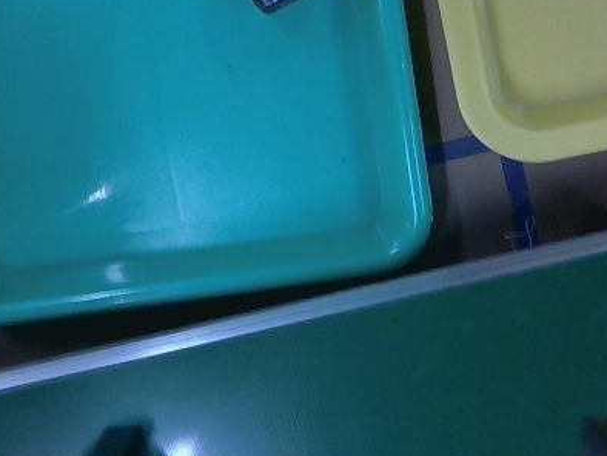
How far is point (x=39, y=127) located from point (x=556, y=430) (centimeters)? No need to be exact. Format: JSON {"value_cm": 28}
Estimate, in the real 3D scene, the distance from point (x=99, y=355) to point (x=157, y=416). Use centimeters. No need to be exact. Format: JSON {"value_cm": 4}
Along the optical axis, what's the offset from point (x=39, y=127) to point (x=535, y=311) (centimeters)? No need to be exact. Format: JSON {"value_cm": -7}
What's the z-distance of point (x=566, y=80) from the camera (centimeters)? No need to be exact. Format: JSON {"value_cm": 34}
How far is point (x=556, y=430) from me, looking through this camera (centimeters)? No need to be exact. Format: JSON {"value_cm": 30}
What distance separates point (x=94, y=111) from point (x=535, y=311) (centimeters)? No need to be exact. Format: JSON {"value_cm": 23}
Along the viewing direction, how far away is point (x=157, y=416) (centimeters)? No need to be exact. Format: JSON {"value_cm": 31}
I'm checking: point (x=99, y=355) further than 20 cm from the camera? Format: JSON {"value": true}
